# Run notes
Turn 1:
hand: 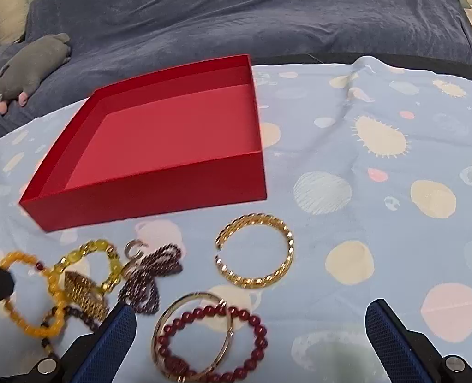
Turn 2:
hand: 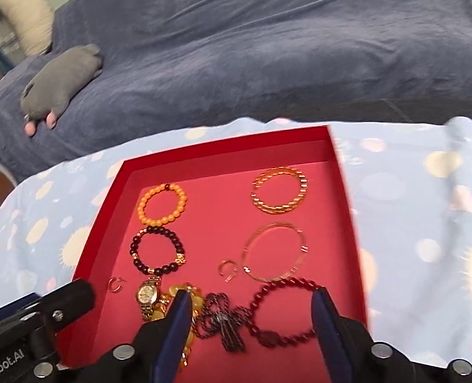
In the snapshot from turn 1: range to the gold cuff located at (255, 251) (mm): 201
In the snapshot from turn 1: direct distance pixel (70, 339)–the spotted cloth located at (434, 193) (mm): 325
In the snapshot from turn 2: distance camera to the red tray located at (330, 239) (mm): 237
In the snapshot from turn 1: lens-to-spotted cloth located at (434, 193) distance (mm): 209
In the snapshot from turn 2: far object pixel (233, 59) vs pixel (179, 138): pixel (233, 59)
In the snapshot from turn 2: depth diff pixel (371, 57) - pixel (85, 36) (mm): -484
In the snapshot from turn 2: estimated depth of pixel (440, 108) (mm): 333
